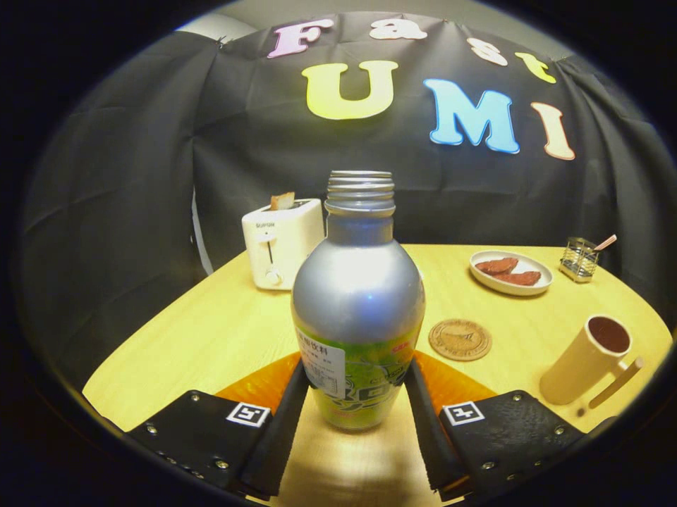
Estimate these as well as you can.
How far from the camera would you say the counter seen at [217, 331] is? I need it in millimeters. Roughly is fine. 321
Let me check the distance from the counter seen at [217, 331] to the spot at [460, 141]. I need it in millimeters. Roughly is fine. 817
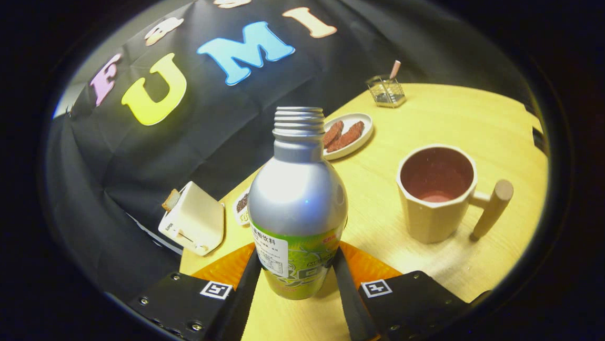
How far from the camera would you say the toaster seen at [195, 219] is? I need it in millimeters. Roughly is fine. 326
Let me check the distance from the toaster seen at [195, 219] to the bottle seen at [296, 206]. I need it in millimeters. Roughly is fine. 361
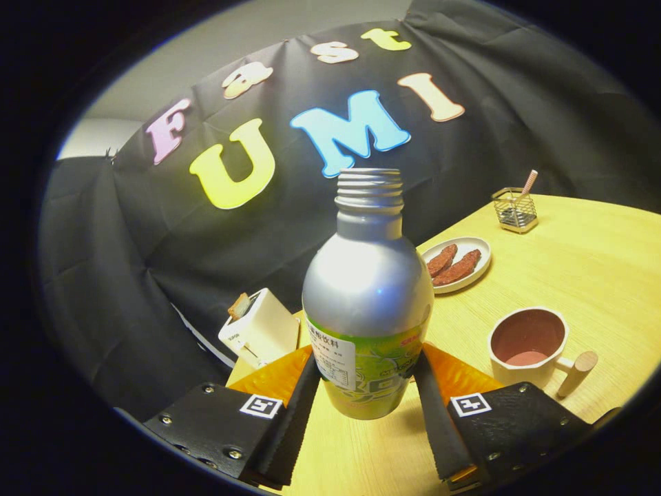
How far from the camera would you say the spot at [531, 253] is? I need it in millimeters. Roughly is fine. 314
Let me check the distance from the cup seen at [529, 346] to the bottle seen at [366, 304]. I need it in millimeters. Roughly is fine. 230
